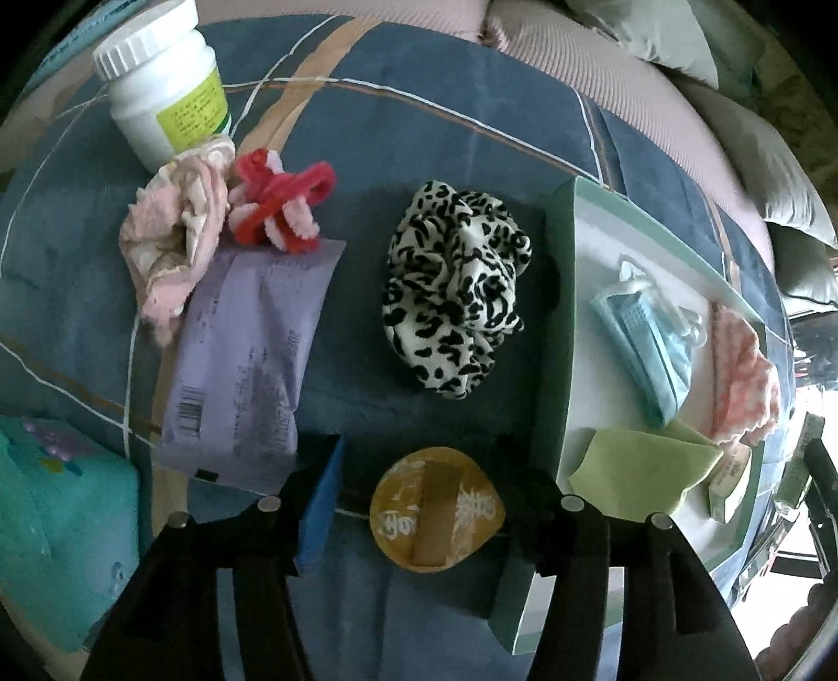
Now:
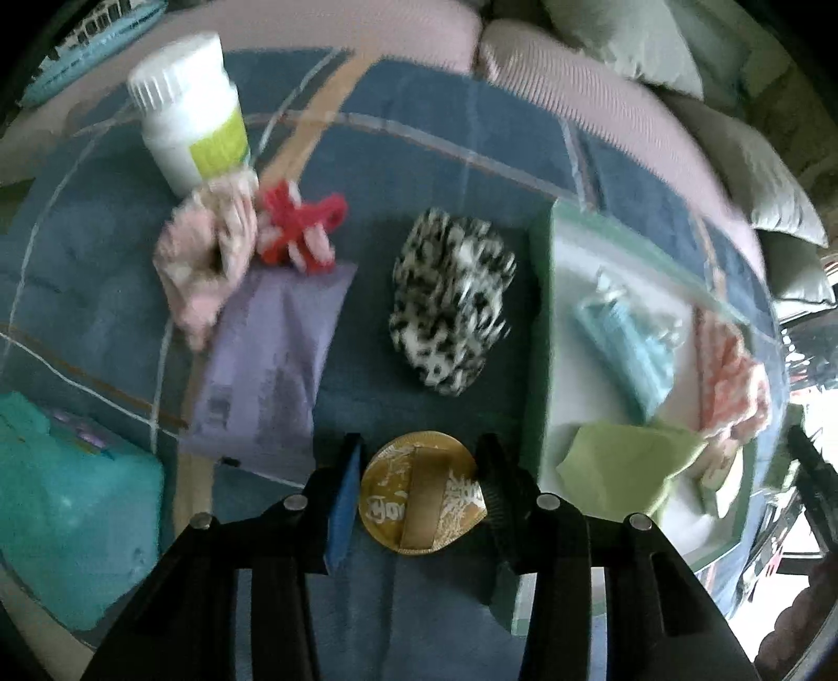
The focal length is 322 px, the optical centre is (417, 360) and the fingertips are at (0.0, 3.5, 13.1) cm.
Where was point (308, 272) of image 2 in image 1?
[288, 251]
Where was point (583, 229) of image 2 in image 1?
[604, 212]
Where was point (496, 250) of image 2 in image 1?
[510, 231]
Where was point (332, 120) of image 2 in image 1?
[323, 85]
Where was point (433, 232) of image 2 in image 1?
[436, 208]
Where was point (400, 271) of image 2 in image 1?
[397, 251]
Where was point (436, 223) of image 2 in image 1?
[439, 198]
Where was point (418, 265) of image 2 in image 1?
[418, 247]
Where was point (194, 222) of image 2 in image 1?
[158, 200]
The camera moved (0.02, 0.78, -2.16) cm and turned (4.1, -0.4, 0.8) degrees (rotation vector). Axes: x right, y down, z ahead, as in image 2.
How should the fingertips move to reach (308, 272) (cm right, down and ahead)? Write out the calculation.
Same point in image 1: (288, 251)
Lens distortion: too large to triangulate
Depth by eye ≈ 13.7 cm
Right of the camera ≈ -5.0 cm
Down from the camera ≈ -4.0 cm
From the fingertips = (right, down, depth) - fingertips = (-5.0, -4.0, 13.7) - (0.0, 3.5, 13.1) = (-5.0, -7.5, 0.6) cm
Between the fingers? no
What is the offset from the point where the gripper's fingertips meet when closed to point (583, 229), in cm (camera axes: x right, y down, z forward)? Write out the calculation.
Same point in image 1: (604, 212)
Lens distortion: too large to triangulate
Depth by eye ≈ 17.0 cm
Right of the camera ≈ 10.4 cm
Down from the camera ≈ -8.2 cm
From the fingertips = (right, down, depth) - fingertips = (10.4, -8.2, 17.0) - (0.0, 3.5, 13.1) = (10.4, -11.7, 3.9) cm
Between the fingers? no
